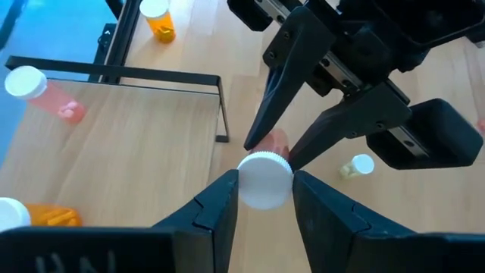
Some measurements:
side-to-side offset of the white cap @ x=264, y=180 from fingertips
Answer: 0.1cm left
